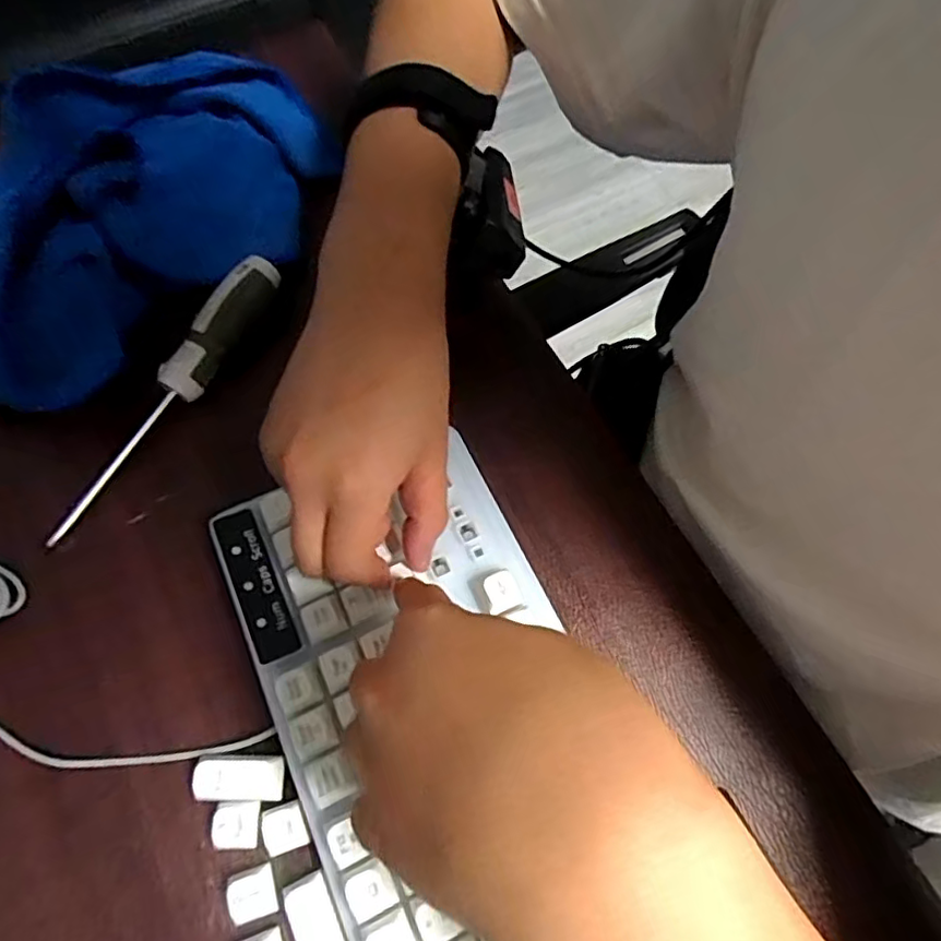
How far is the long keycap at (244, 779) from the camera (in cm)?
27.0
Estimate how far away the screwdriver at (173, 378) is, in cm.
33.2
